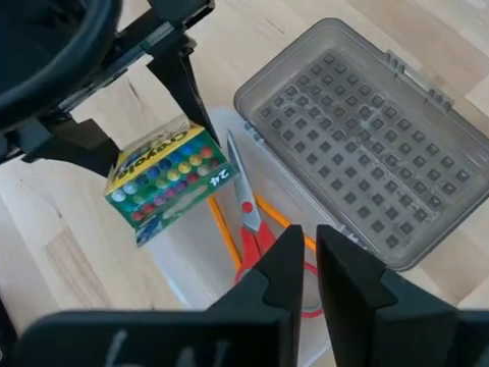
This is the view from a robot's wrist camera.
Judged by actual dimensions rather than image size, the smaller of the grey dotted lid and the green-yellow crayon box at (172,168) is the green-yellow crayon box.
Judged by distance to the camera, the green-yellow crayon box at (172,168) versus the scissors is closer.
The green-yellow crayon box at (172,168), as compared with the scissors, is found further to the left in the image.
